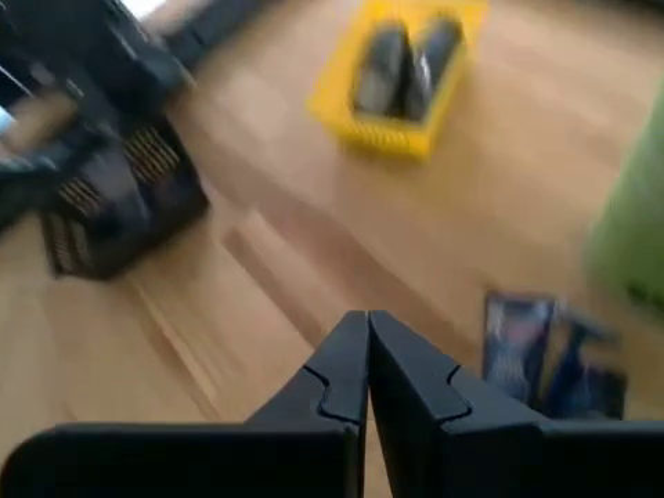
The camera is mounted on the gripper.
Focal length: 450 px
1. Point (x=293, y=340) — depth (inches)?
13.9 inches
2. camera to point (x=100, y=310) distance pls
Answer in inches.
16.6 inches
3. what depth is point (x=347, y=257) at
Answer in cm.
37.3 centimetres
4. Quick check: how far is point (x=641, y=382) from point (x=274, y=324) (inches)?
10.1 inches
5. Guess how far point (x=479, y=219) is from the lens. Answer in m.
0.354 metres
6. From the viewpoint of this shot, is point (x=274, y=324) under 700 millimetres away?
Yes
